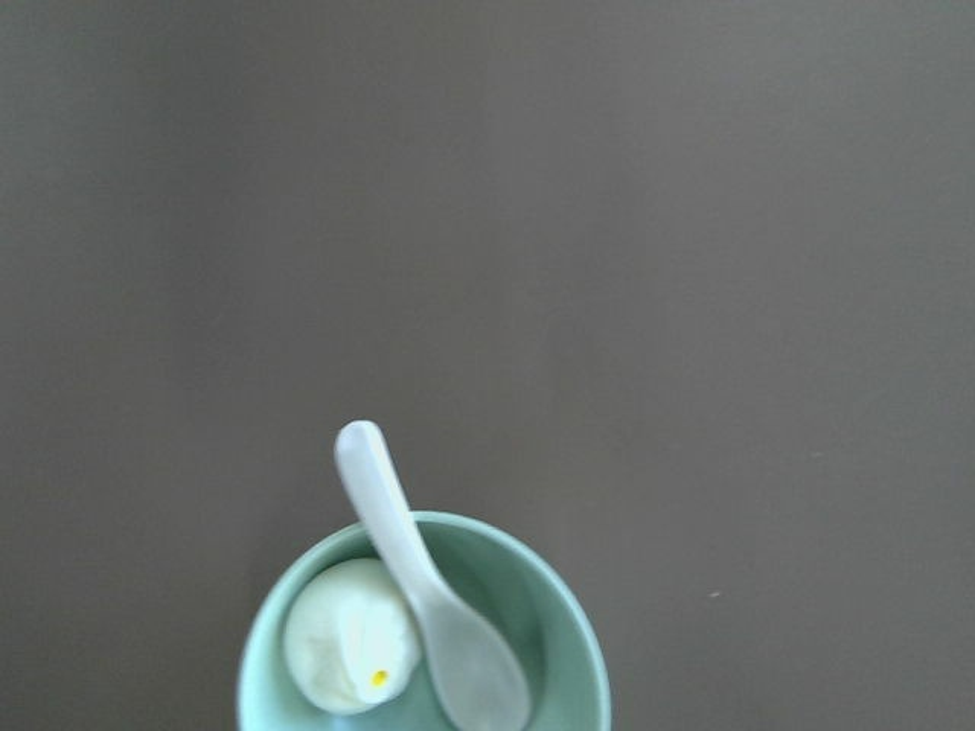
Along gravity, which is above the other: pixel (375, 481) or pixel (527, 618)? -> Pixel (375, 481).
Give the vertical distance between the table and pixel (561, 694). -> 2.6 centimetres.
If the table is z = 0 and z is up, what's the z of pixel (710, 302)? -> 0.0 centimetres.
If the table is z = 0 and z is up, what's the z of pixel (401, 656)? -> 3.8 centimetres.
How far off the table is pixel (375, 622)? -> 4.6 centimetres.
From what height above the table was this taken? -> 30.3 centimetres.
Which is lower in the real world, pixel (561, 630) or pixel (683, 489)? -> Pixel (683, 489).
